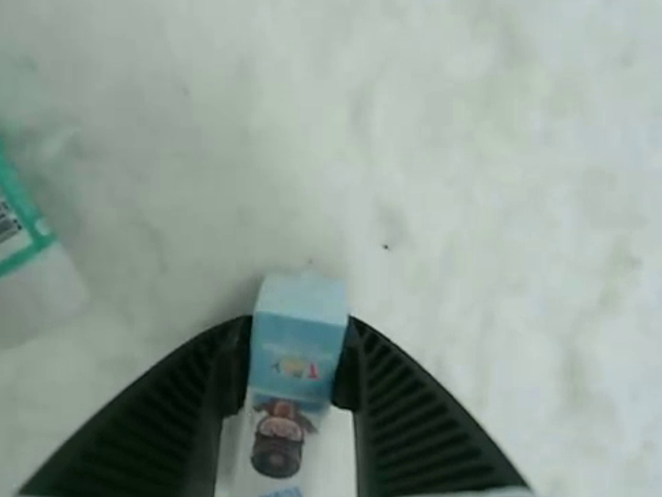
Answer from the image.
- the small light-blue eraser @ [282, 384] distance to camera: 0.120m
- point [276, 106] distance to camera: 0.115m
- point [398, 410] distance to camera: 0.100m
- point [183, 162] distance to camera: 0.119m
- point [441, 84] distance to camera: 0.113m
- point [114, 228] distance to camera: 0.125m
